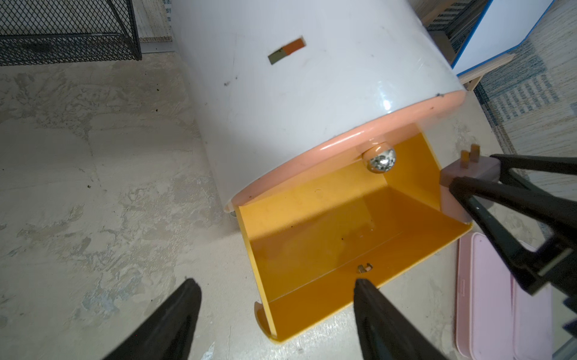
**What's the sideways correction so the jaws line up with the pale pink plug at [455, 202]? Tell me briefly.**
About 16.2 centimeters to the right, I think.

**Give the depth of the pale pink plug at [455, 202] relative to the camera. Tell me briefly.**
18.5 centimeters or so.

